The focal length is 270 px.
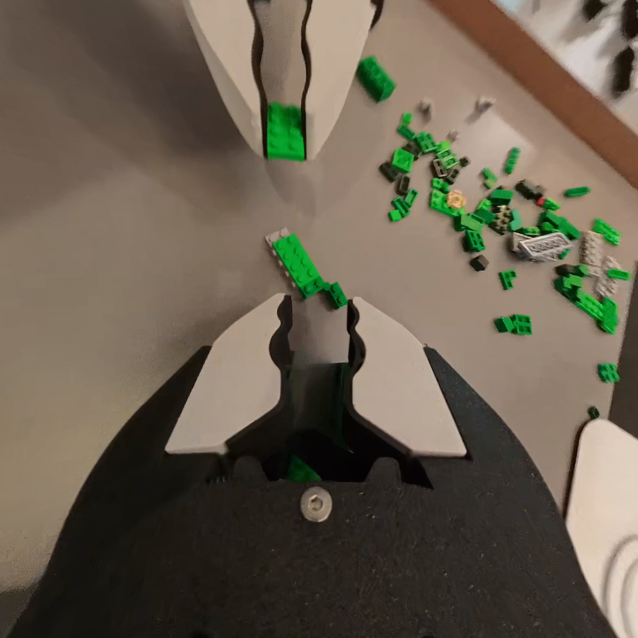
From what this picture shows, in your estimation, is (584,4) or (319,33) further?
(584,4)

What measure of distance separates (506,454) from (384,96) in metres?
0.272

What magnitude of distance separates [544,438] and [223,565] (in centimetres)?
26.0

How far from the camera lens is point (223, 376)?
3.20 inches

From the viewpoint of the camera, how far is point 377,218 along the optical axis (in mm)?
205

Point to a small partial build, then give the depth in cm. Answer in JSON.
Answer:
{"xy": [298, 267], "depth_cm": 16.8}

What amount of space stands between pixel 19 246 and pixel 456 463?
213mm

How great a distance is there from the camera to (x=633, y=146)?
28.7 cm

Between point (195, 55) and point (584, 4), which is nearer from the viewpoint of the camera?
point (195, 55)

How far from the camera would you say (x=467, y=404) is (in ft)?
0.240

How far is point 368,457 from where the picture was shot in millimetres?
73

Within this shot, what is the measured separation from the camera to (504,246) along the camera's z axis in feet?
0.777

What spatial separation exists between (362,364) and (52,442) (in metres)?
0.153

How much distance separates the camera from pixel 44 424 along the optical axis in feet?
0.420

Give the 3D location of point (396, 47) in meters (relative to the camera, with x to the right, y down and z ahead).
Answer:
(0.071, -0.250, 0.247)

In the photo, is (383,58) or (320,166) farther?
(383,58)

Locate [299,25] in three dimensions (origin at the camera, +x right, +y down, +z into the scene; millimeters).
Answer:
(-16, -240, 219)

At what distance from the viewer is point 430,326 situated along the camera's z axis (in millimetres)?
200
